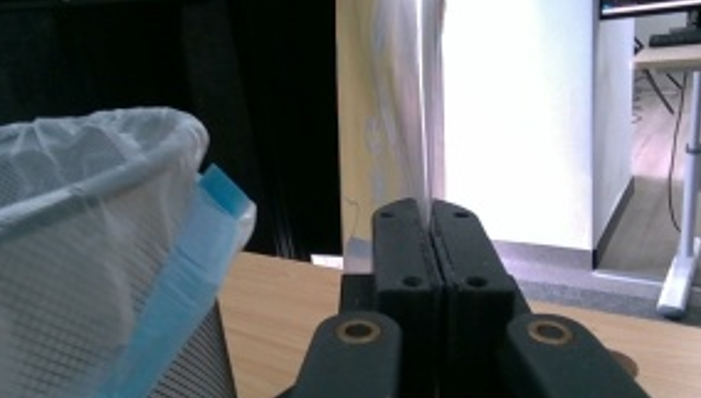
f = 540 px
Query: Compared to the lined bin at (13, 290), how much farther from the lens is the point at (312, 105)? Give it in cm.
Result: Roughly 160.2 cm.
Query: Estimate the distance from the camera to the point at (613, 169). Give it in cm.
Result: Roughly 191.2 cm.
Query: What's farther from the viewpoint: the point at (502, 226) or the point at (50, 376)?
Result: The point at (502, 226).
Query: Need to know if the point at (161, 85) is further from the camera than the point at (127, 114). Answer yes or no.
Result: Yes.
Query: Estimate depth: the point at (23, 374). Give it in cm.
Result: Roughly 16.6 cm.
